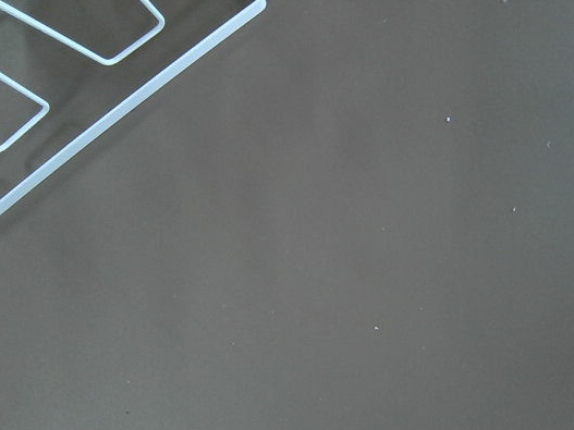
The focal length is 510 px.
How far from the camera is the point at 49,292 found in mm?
322

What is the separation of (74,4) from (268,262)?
198 mm

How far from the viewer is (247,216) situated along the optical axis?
311 millimetres

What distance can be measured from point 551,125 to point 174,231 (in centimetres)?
23.4

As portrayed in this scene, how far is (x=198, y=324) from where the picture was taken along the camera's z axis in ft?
1.027

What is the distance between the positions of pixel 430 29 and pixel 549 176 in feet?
0.366

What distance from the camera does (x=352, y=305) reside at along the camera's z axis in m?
0.305

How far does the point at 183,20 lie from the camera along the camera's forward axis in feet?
1.031

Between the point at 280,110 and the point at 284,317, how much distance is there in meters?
0.126

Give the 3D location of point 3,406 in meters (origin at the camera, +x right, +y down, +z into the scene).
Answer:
(-0.181, 0.123, 0.324)

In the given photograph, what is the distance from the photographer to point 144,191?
31.7 centimetres

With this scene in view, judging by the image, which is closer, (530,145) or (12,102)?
(530,145)

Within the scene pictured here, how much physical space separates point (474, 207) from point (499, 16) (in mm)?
113

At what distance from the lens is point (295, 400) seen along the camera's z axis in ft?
1.009

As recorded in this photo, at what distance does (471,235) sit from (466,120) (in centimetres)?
6.9

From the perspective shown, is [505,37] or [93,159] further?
[93,159]

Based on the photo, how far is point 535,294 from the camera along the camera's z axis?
0.968ft

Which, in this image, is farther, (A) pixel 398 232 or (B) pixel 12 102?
(B) pixel 12 102

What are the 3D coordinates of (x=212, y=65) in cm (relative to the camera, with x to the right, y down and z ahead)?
(-4.5, -9.0, 31.3)

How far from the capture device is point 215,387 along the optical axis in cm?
31.2

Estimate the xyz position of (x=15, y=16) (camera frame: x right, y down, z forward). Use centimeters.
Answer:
(-16.8, -12.3, 32.5)
